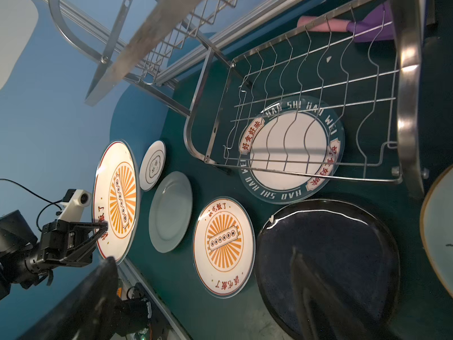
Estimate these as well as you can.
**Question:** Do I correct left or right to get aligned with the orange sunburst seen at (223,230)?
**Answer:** right

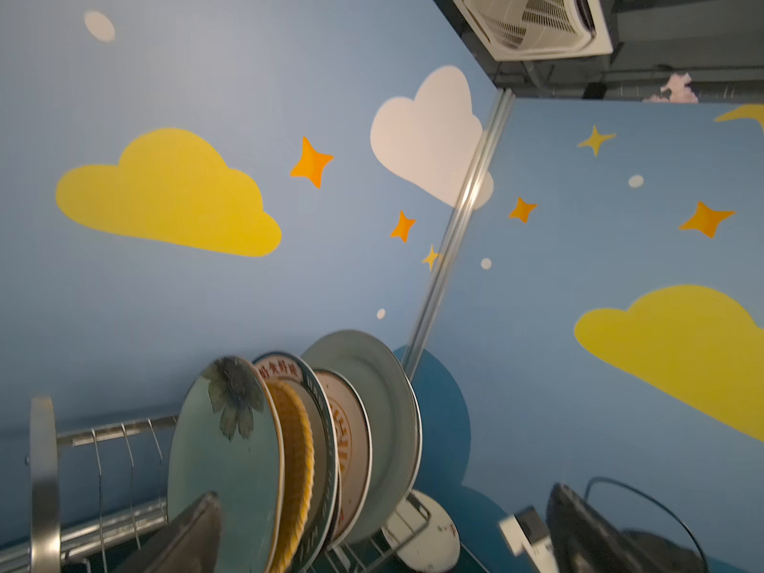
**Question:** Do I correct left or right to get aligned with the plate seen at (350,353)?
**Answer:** left

